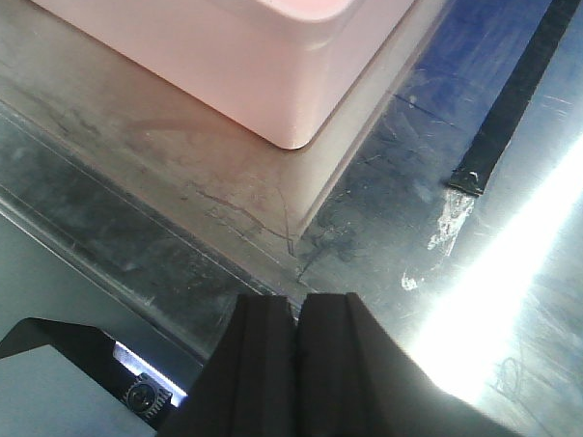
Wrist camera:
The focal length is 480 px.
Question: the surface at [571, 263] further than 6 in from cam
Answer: Yes

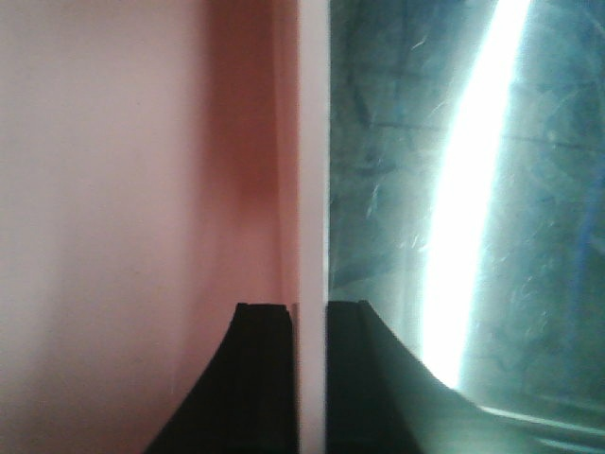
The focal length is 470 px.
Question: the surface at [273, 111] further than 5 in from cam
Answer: Yes

